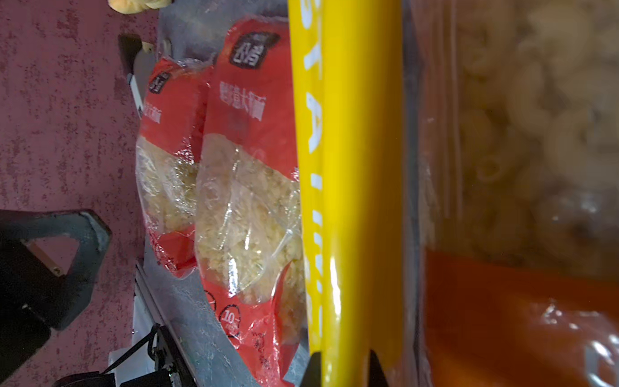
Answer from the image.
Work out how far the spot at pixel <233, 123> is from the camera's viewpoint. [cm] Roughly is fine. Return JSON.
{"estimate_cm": 21}

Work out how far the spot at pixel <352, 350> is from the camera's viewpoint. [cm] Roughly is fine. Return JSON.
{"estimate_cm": 6}

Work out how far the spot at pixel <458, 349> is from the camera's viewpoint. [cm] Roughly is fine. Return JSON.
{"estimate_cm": 10}

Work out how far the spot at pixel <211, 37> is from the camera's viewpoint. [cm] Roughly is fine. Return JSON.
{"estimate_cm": 35}

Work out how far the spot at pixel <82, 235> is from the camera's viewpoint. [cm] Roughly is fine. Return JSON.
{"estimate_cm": 15}

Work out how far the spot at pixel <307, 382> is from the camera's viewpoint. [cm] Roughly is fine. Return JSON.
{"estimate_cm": 8}

